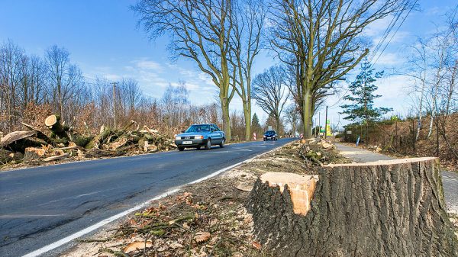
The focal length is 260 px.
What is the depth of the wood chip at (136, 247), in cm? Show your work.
Endpoints: (123, 249), (151, 242)
Physical size: about 24.9 cm
Size in pixels = sqrt((151 - 123)^2 + (249 - 242)^2) = 29 px
Distance = focal length * physical size / size in pixels = 260 * 24.9 / 29 = 223.2 cm
